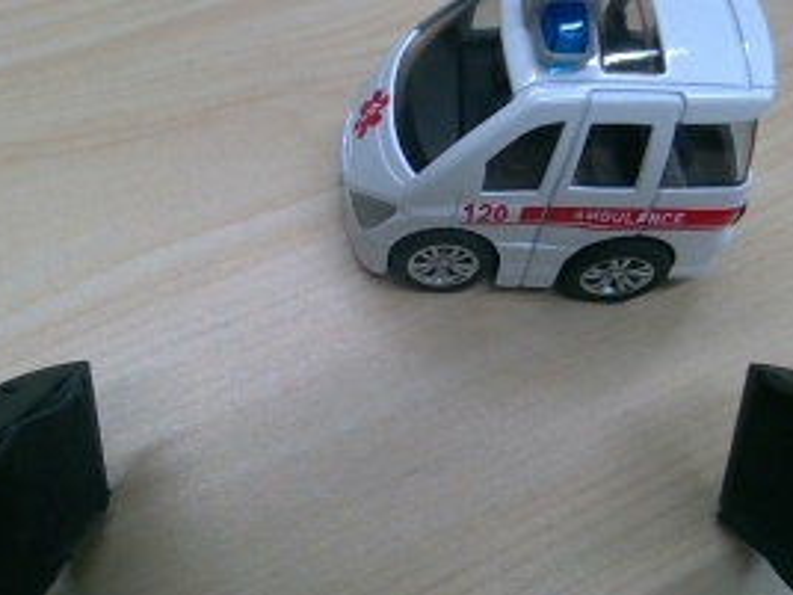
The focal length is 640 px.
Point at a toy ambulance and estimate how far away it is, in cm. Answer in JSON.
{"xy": [557, 140], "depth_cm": 8.5}
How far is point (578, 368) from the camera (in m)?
0.11
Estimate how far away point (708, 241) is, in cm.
9.7
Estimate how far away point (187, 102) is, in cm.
13.4
